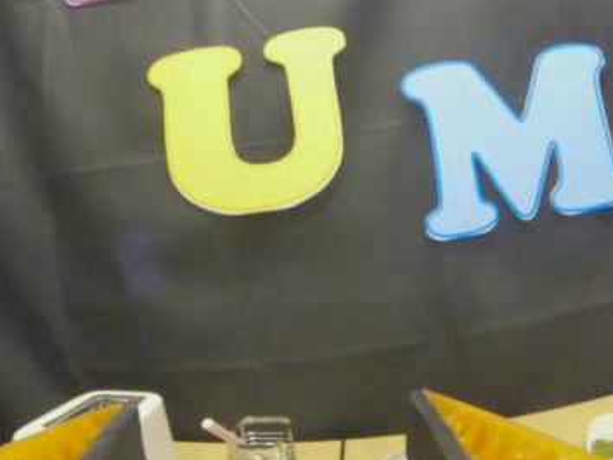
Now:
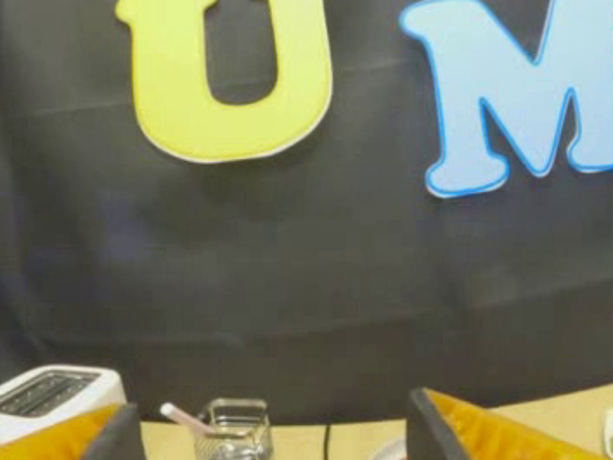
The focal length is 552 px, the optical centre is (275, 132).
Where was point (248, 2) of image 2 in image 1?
[267, 71]
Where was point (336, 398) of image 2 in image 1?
[350, 415]
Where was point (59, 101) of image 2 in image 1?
[98, 157]
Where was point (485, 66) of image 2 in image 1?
[477, 125]
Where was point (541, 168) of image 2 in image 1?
[527, 212]
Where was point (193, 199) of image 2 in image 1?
[220, 246]
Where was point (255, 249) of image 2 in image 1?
[277, 288]
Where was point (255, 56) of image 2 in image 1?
[274, 119]
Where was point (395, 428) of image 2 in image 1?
[402, 439]
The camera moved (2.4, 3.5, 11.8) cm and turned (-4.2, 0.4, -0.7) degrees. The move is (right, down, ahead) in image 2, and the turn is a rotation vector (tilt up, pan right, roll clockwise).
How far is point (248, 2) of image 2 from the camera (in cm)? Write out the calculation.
Same point in image 1: (267, 71)
Lens distortion: too large to triangulate
Estimated depth ≈ 86.8 cm
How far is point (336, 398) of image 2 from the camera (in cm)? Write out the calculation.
Same point in image 1: (350, 415)
Lens distortion: too large to triangulate
Estimated depth ≈ 76.0 cm
